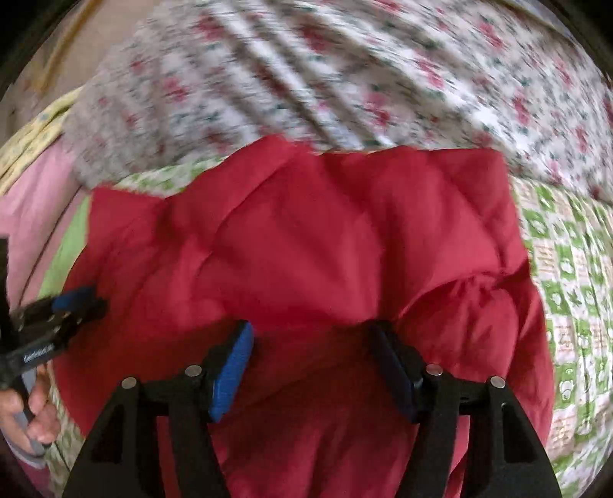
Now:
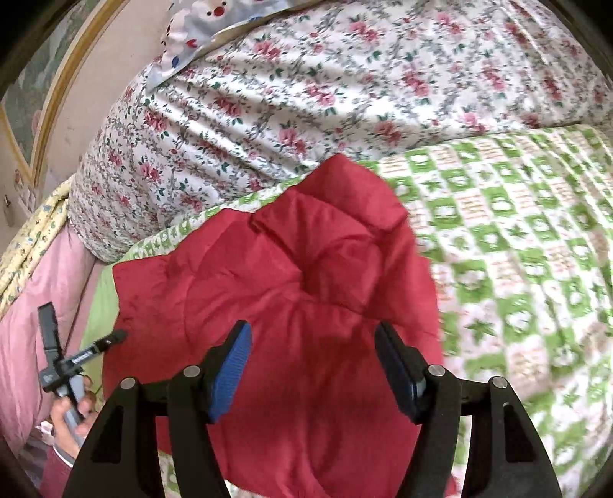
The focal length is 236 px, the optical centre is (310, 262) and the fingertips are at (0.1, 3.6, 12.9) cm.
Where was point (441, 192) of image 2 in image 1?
[523, 232]
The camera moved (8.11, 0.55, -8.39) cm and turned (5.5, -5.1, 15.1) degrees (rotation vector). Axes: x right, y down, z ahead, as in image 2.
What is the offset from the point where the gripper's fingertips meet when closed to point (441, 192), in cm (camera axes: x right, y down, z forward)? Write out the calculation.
Match in image 1: (523, 232)
Lens distortion: too large to triangulate
Depth by eye ≈ 25.6 cm
Right of the camera ≈ 16.6 cm
Down from the camera ≈ -8.9 cm
Offset = (right, down, depth) - fingertips = (16.6, -8.9, 25.6) - (0.1, 3.6, 12.9) = (16.5, -12.5, 12.7) cm
Between the fingers? no
